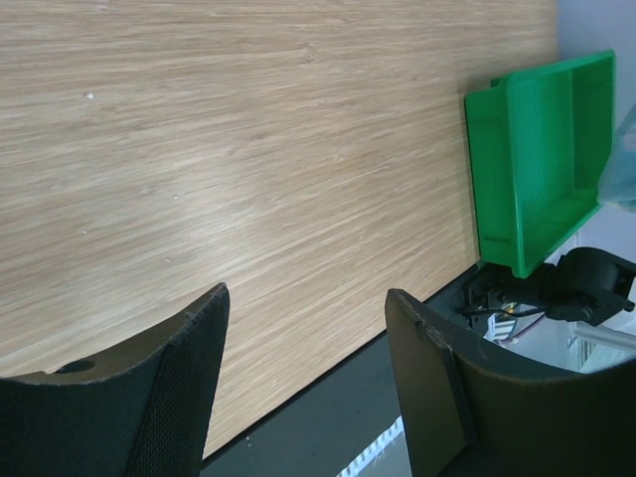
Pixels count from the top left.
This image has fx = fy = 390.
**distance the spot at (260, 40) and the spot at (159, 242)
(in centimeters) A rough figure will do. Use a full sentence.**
The Euclidean distance from the spot at (260, 40) to the spot at (159, 242) measures 17 centimeters.

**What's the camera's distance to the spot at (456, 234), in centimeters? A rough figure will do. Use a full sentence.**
The depth of the spot at (456, 234) is 49 centimeters.

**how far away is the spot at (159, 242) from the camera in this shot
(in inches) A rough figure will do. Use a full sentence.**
Relative to the camera, the spot at (159, 242) sits at a depth of 10 inches.

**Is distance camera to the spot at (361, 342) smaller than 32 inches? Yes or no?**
Yes.

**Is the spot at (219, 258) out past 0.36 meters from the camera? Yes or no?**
No.

